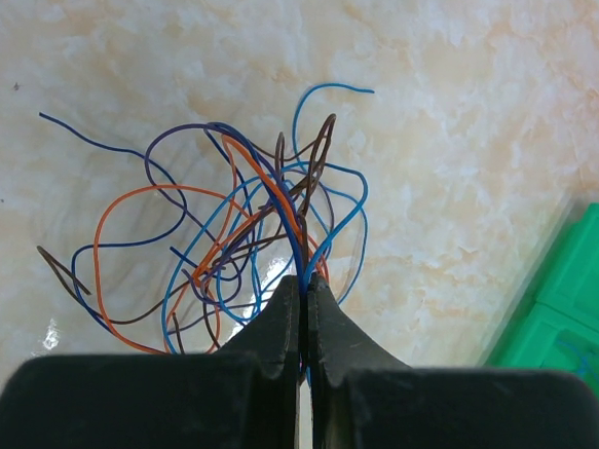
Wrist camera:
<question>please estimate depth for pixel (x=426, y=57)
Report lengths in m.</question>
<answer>0.326 m</answer>
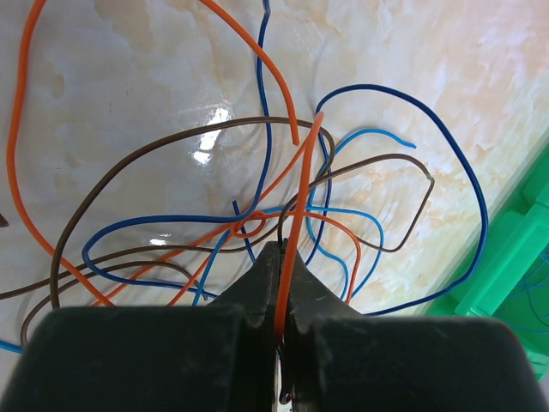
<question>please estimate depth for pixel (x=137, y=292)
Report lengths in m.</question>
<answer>0.143 m</answer>
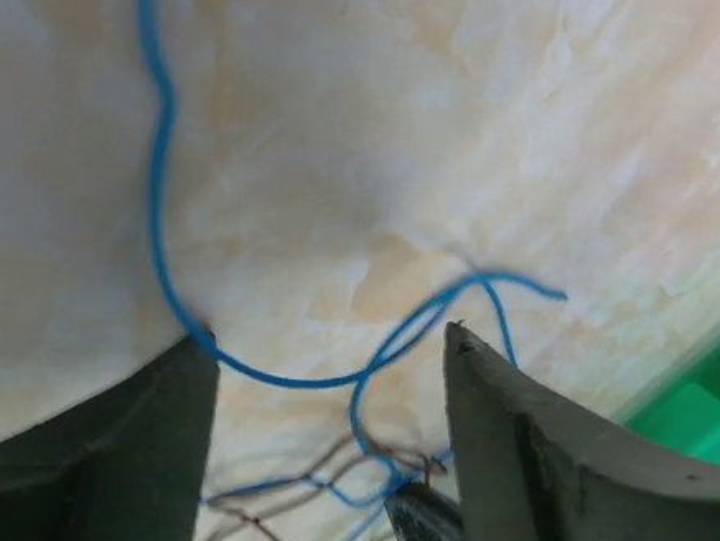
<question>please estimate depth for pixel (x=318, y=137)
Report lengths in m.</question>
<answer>0.129 m</answer>
